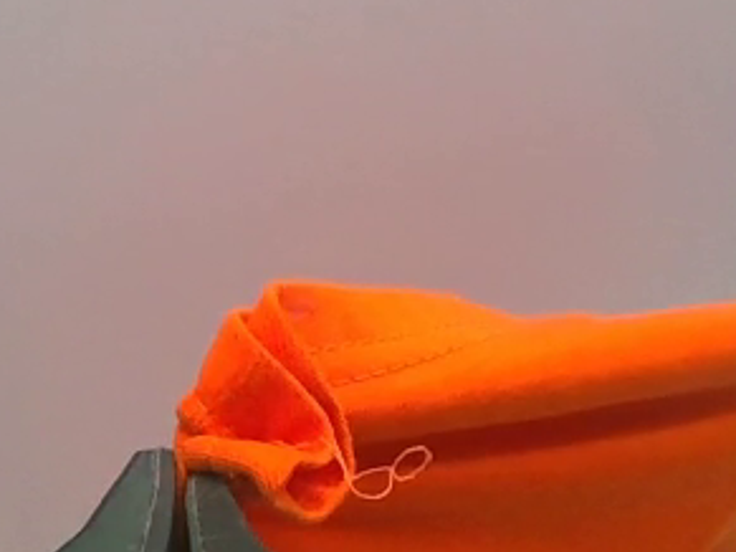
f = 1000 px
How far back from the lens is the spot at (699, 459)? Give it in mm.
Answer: 202
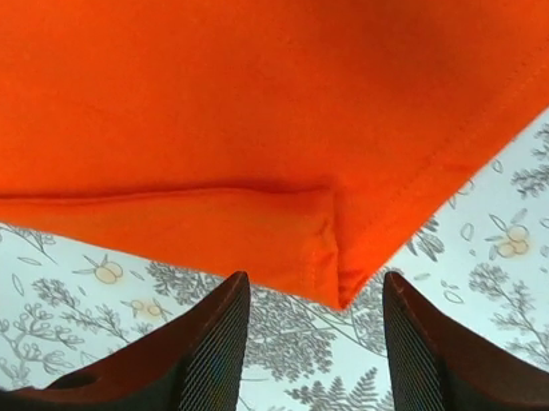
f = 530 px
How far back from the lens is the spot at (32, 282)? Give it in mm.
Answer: 273
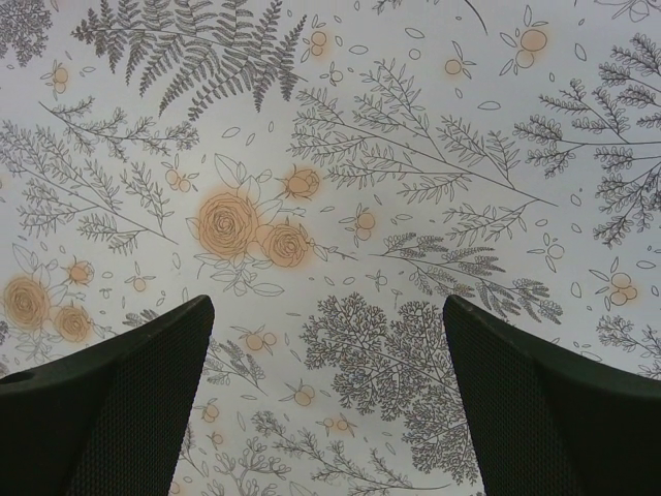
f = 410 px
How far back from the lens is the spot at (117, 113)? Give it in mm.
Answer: 265
